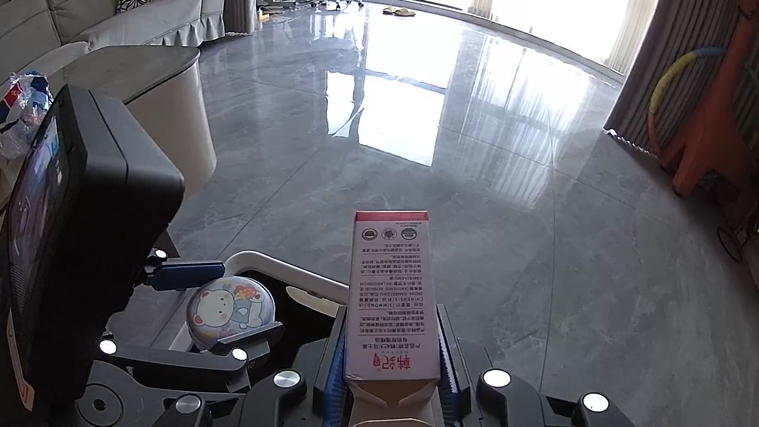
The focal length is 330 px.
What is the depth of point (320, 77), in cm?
135.1
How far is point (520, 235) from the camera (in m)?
0.812
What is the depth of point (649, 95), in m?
1.169
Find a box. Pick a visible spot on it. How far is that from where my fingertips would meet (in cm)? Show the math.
Where the fingertips would meet: pixel (394, 328), depth: about 12.9 cm
Box: pixel (391, 346), depth: about 9.3 cm
Ahead = object depth - fingertip depth = 9.3 - 12.9 = -3.6 cm
Right of the fingertips: about -0.1 cm
Down from the fingertips: about -0.5 cm
Total distance = sqrt(ahead^2 + right^2 + down^2) = sqrt((-3.6)^2 + (-0.1)^2 + (-0.5)^2) = 3.6 cm
